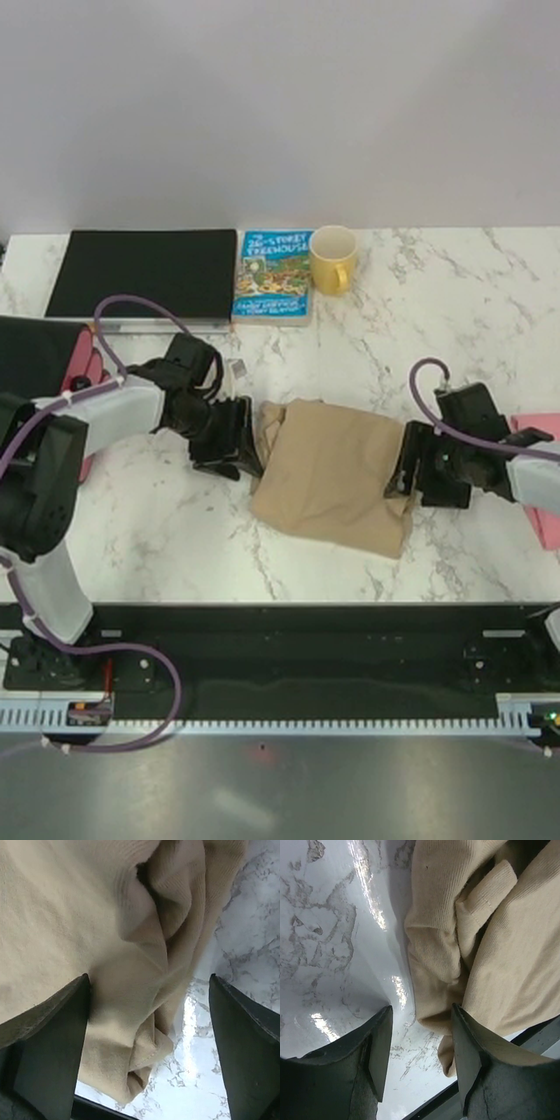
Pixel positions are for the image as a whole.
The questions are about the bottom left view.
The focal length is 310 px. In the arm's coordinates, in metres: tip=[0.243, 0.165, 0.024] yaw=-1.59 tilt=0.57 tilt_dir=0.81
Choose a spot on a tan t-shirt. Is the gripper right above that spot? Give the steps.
Tan t-shirt: at (19, 883)
Where the gripper would land: (148, 983)
Offset right in the image ≈ -0.059 m
Offset up in the image ≈ 0.045 m
Image right, in the arm's axes = (cos(yaw), sin(yaw)) = (cos(-1.59), sin(-1.59)) = (-0.019, -1.000)
Image up, in the arm's axes = (-sin(yaw), cos(yaw)) = (1.000, -0.019)
Move = offset right * image right + offset up * image up = -0.059 * (-0.019, -1.000) + 0.045 * (1.000, -0.019) = (0.046, 0.058) m
Target = tip + move = (0.243, 0.165) + (0.046, 0.058) = (0.289, 0.223) m
Distance to move = sqrt(0.046^2 + 0.058^2) = 0.074 m
Lined up (within 0.02 m)? 0.074 >= 0.02, so no
